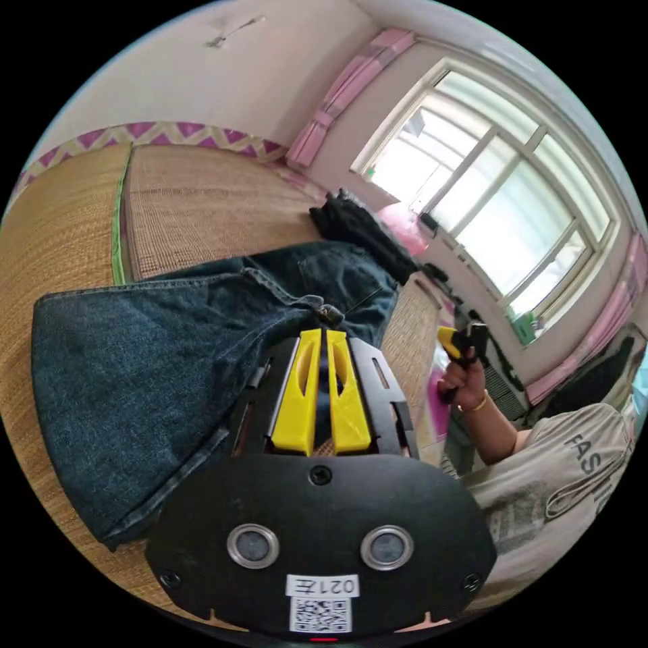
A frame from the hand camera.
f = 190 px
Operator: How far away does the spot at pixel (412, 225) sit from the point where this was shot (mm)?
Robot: 1245
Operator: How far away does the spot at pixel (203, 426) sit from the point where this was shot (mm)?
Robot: 192
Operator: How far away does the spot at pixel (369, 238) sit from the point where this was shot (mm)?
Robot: 761
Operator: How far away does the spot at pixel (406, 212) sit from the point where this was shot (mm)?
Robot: 1232
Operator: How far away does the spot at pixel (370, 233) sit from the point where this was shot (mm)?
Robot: 765
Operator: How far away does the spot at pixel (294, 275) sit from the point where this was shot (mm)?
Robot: 448
